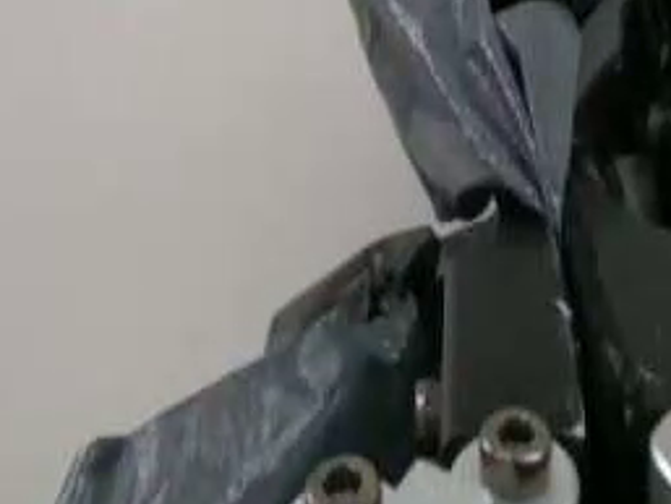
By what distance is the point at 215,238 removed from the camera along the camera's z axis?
0.436 metres

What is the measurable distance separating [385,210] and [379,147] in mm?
22

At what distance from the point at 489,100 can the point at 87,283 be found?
0.382 meters

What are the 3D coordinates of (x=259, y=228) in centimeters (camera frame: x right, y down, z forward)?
(-3.4, -0.9, 42.3)

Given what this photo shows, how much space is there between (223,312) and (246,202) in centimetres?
4.4

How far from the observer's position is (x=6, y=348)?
50.8 centimetres

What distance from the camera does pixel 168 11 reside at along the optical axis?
1.429ft

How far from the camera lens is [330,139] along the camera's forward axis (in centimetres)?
40.0

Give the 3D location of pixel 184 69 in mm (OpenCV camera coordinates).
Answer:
(-72, -68, 434)

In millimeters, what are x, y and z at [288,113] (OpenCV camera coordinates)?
(-20, -49, 410)

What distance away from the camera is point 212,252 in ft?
1.436

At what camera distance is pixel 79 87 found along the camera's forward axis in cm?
46.6

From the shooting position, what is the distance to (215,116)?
42.9 cm

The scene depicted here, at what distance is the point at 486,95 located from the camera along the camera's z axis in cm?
12.7

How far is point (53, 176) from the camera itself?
0.480 m
